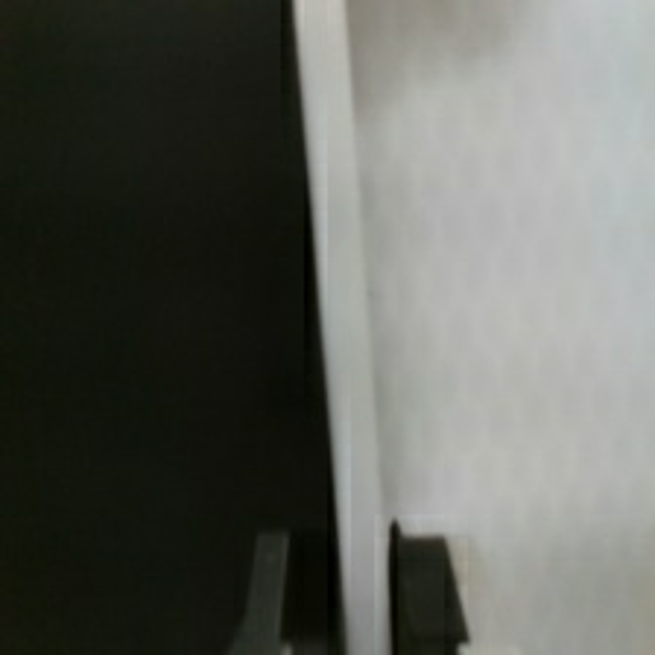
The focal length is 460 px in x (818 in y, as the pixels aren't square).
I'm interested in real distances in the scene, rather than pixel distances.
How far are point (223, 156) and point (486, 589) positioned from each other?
74 millimetres

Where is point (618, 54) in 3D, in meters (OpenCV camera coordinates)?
(0.054, -0.029, 0.088)

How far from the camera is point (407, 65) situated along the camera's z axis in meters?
0.088

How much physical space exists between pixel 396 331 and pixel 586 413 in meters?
0.040

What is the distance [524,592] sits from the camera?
98 mm

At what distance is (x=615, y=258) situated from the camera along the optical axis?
91mm

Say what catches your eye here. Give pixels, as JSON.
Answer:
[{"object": "white leg", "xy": [340, 264]}]

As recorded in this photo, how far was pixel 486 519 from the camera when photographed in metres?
0.097

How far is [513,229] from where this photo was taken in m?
0.091

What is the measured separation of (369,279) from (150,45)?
0.050m

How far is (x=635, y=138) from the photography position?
8.9 centimetres

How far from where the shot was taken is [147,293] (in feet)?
0.310

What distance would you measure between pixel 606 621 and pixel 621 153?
0.180 feet

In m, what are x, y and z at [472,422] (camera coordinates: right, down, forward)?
(0.029, 0.012, 0.095)

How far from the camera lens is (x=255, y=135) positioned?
91 mm
